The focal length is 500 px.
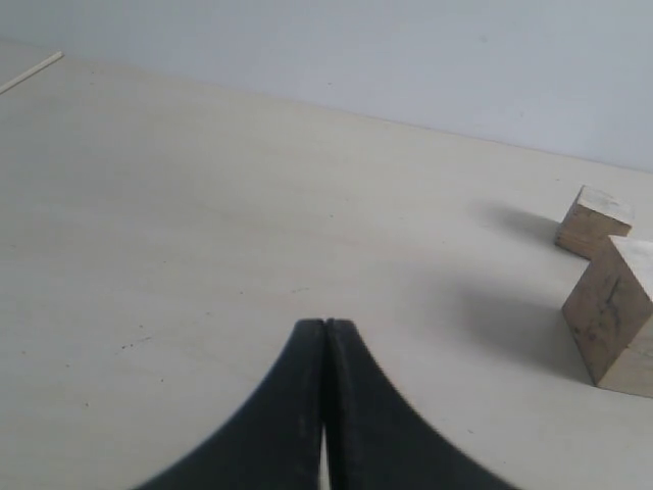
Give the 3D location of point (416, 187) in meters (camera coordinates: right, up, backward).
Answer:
(0.099, 0.038, -0.538)

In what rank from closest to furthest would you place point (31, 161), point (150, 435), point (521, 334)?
1. point (150, 435)
2. point (521, 334)
3. point (31, 161)

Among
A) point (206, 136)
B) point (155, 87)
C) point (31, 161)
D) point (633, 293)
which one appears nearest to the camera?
point (633, 293)

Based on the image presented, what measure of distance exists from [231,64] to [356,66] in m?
0.165

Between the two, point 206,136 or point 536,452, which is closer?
point 536,452

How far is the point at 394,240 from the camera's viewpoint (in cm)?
44.9

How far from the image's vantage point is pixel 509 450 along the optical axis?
0.295 m

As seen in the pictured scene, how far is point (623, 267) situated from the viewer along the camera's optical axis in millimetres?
333

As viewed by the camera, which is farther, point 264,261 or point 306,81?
point 306,81

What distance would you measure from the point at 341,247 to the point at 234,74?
353 mm

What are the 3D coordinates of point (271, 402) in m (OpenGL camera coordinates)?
(-0.008, -0.029, -0.080)

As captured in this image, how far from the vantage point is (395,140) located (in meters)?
0.629

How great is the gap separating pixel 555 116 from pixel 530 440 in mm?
475

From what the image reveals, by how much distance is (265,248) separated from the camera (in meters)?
0.413

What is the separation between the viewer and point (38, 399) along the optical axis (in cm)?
28.0

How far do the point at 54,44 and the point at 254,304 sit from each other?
1.783 feet

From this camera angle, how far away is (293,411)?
7.7 cm

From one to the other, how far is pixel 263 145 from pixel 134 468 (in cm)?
37.0

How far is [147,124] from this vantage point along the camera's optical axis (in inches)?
21.90

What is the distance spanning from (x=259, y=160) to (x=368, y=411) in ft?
1.544

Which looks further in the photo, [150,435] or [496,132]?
[496,132]

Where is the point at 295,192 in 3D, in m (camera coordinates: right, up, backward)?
(-0.029, 0.029, -0.489)

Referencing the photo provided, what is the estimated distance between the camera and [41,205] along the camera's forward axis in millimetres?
412
